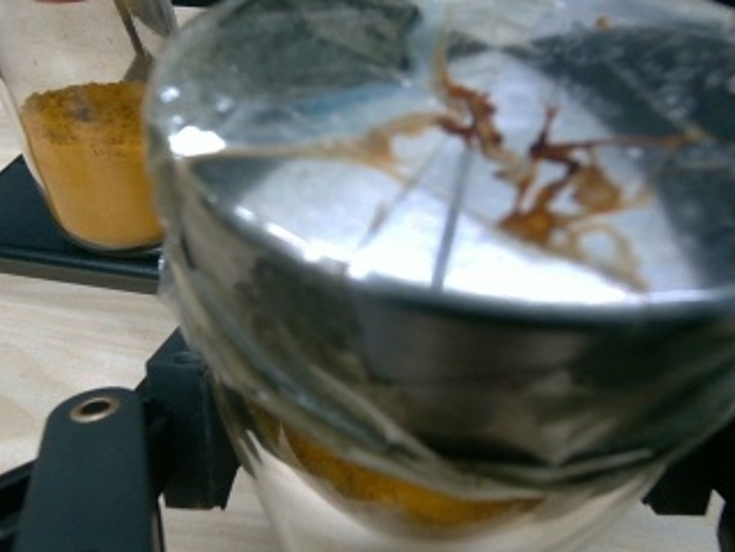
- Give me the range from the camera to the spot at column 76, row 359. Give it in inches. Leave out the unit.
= 7.0
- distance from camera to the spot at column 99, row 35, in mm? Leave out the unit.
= 143
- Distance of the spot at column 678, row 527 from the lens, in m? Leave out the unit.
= 0.140
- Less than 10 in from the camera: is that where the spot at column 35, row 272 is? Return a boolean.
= true
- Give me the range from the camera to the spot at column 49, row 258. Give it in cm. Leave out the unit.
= 18.8
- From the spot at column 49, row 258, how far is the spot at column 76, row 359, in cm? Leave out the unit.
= 4.1
